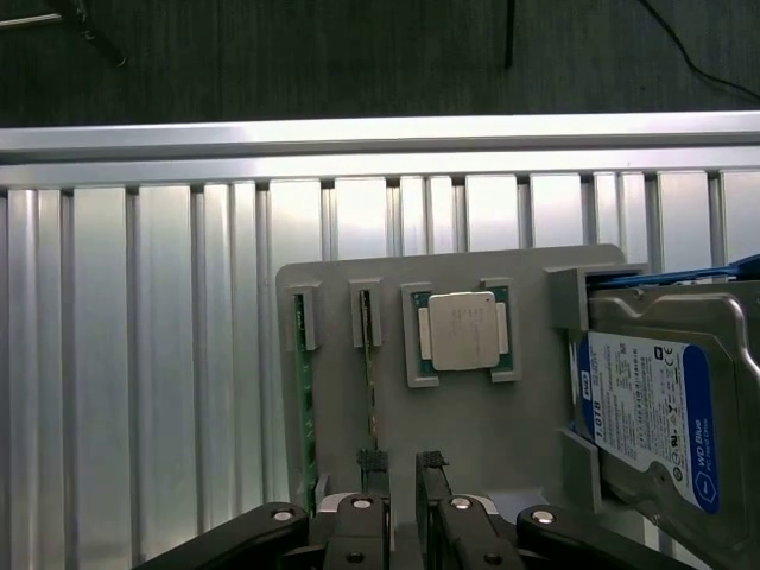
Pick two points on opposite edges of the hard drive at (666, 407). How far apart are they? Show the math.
True size ≈ 9.9 cm
Edge pixels: (666, 286), (666, 531)
Size in the image = 531 - 286 = 245 px
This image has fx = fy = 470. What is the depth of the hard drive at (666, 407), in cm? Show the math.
Depth = focal length × true size / size in the image = 470 × 9.9 / 245 = 19.0 cm
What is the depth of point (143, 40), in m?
1.137
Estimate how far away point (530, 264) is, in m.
0.278
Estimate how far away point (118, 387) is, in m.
0.277
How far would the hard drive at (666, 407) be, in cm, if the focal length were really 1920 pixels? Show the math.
Depth = focal length × true size / size in the image = 1920 × 9.9 / 245 = 77.6 cm
